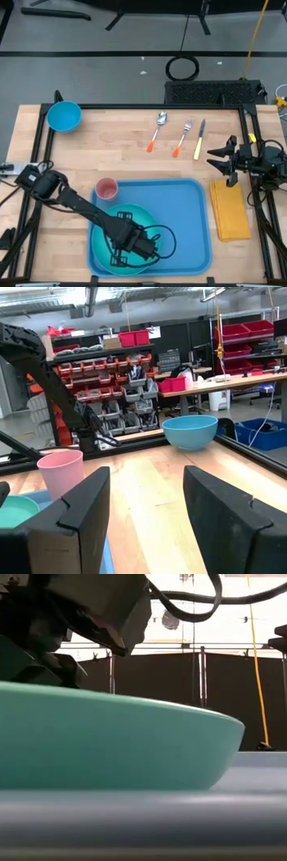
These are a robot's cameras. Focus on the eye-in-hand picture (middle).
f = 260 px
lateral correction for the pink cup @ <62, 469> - Left 11.5cm.
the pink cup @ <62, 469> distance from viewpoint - 45.1cm.
